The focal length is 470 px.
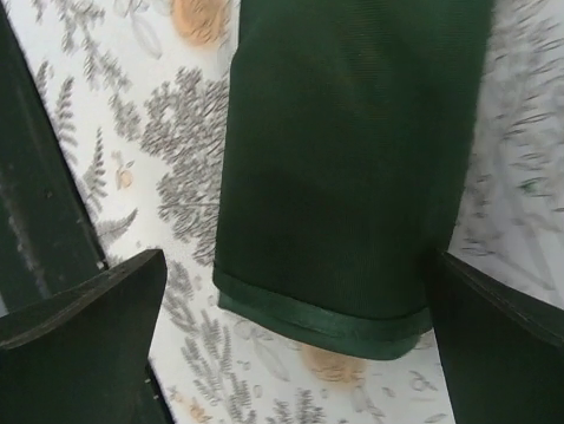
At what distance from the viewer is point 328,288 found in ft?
0.478

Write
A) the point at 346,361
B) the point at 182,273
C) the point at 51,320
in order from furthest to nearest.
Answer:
the point at 182,273
the point at 346,361
the point at 51,320

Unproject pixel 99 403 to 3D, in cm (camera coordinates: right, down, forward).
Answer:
(-4.0, 4.2, 10.3)

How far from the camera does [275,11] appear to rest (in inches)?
5.44

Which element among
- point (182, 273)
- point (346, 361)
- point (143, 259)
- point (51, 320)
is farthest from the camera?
point (182, 273)

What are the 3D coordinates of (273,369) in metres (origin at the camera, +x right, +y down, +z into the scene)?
(-0.004, 0.070, 0.210)

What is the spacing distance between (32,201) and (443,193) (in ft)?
0.781

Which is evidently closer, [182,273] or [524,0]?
[524,0]

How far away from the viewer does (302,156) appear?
0.140 m

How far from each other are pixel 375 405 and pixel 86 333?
0.129m

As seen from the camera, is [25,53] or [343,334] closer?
[343,334]

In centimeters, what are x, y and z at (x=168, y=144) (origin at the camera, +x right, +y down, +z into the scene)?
(-5.0, -3.0, 20.5)

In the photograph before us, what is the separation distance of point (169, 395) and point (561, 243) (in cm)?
20.9

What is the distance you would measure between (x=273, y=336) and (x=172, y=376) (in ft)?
0.255

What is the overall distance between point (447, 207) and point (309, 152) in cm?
4.5

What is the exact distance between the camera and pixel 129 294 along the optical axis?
0.120 metres

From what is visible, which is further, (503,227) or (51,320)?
(503,227)

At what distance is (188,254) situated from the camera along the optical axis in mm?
218

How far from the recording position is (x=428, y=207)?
0.136 meters

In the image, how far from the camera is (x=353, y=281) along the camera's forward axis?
142 mm

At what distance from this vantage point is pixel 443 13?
0.394 ft

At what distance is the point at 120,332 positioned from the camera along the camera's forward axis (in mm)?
114

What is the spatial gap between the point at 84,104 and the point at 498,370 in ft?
0.693
